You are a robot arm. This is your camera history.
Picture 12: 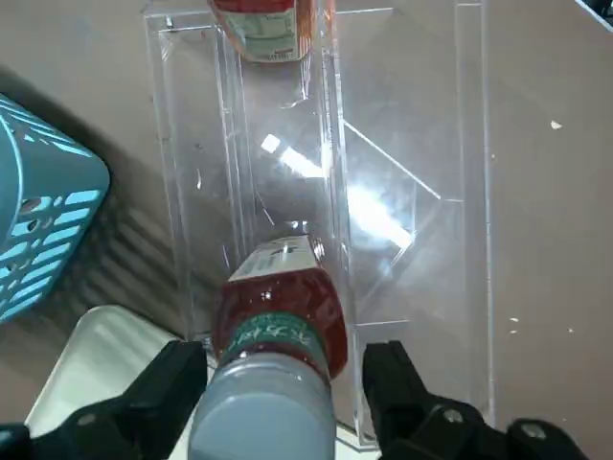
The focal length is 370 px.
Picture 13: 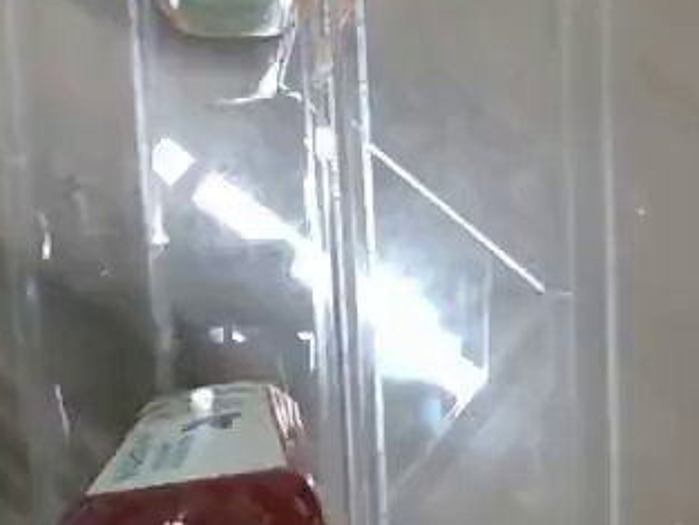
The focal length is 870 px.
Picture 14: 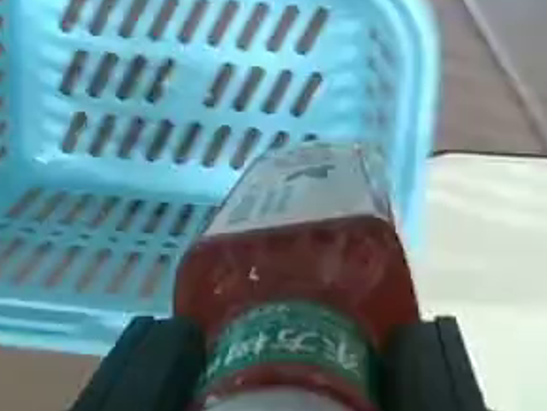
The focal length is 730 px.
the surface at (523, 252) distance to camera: 56.3 cm
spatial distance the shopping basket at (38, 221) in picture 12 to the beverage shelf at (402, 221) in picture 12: 30.3 cm
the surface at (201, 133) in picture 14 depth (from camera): 56.0 cm
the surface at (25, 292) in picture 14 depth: 44.5 cm
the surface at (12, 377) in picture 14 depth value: 66.4 cm
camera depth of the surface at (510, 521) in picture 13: 45.2 cm
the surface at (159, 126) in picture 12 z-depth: 35.4 cm
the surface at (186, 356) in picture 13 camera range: 42.9 cm
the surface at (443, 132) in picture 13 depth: 44.6 cm
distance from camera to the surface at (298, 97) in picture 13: 43.6 cm
